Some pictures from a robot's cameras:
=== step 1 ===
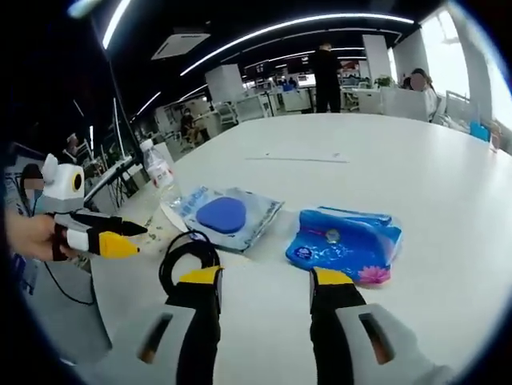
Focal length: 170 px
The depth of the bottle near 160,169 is 13 inches.
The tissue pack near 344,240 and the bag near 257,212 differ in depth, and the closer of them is the tissue pack.
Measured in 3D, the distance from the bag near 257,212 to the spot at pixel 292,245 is 4 inches.
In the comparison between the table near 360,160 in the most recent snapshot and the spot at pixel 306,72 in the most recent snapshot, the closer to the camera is the table near 360,160 in the most recent snapshot.
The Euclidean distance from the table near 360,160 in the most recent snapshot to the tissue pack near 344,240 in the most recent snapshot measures 10 inches.
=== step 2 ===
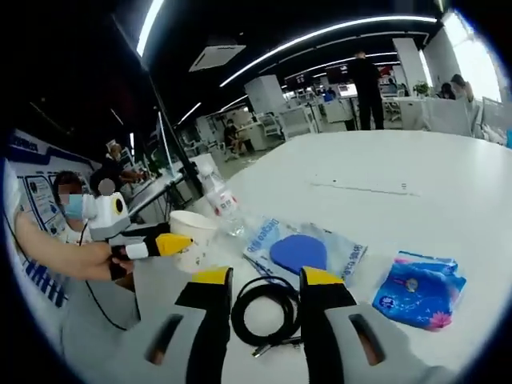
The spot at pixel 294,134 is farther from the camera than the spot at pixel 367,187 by 89 inches.
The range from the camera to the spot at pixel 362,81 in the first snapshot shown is 135 inches.
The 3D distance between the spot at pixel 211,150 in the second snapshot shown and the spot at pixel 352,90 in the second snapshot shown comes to 170 inches.
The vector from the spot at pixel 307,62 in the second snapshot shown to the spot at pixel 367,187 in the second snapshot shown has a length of 223 inches.
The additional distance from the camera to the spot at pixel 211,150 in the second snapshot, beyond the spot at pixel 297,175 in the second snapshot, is 178 inches.
